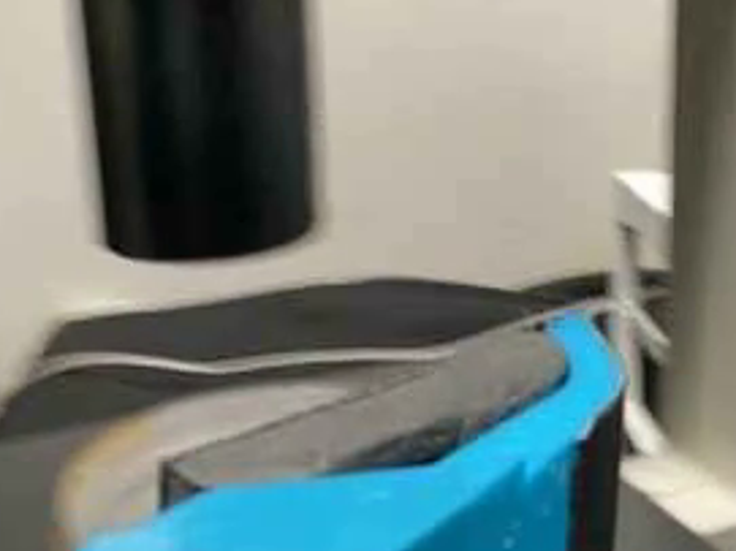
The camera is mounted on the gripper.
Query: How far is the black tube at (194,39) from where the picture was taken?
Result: I'd estimate 21.4 centimetres.
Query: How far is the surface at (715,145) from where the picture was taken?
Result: I'd estimate 28.9 centimetres.
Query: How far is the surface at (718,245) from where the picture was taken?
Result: I'd estimate 29.6 centimetres.
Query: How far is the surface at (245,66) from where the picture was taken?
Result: I'd estimate 21.7 centimetres.
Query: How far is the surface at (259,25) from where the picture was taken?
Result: I'd estimate 21.6 centimetres.
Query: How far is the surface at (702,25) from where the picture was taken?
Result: I'd estimate 28.4 centimetres.
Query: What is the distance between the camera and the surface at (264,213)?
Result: Around 22.7 centimetres.
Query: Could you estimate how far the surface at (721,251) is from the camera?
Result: Estimated at 29.5 centimetres.
